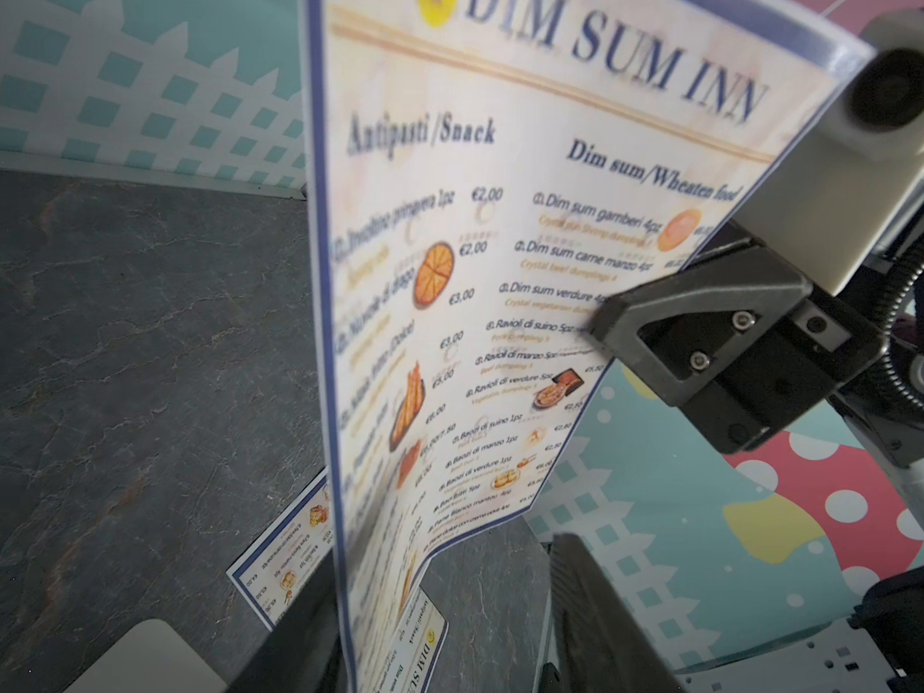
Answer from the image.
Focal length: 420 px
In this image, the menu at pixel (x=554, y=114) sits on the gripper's right.
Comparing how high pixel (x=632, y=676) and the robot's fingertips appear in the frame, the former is lower.
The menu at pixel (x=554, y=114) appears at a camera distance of 8.6 centimetres.
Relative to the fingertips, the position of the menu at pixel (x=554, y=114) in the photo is higher.
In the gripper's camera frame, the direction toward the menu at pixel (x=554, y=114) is up.
